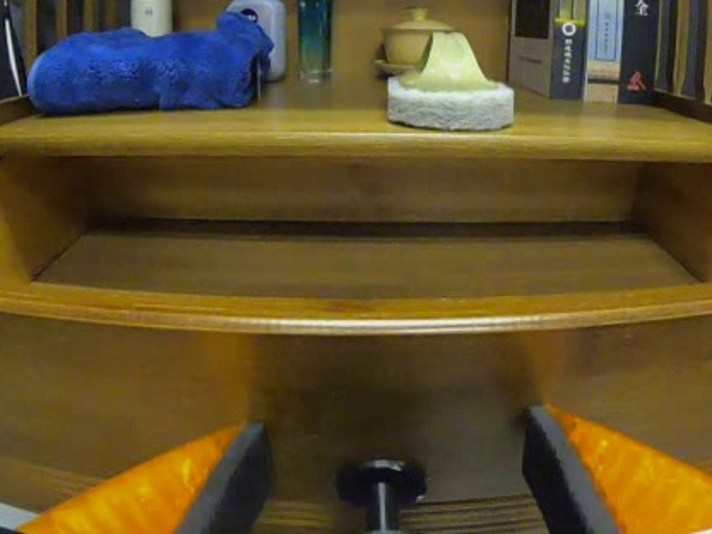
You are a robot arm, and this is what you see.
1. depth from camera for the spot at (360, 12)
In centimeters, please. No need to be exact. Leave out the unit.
59
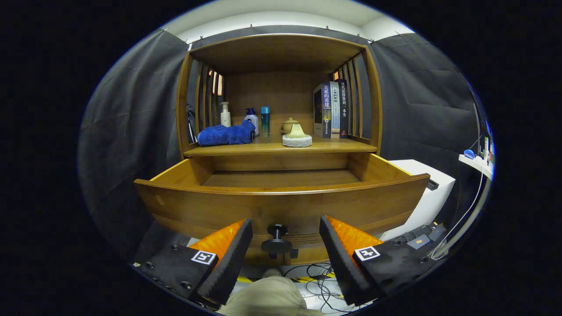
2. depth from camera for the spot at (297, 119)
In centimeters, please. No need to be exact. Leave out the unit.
67
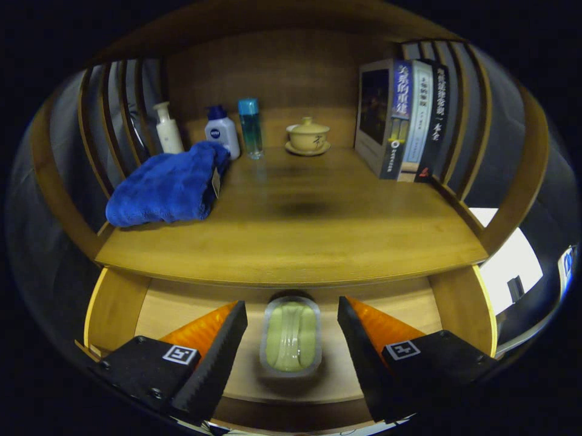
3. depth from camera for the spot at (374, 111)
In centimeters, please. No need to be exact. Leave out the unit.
28
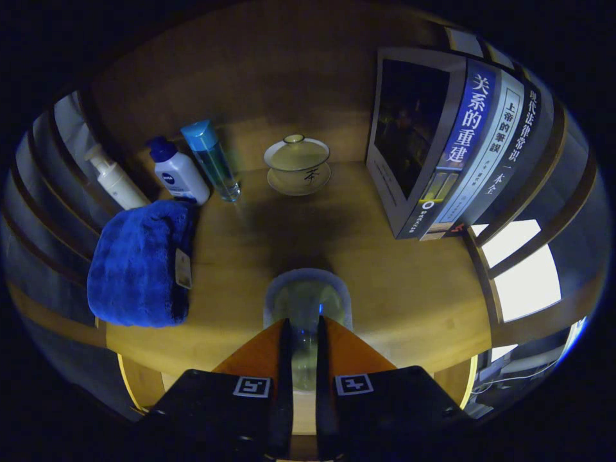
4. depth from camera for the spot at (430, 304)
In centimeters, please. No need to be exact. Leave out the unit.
20
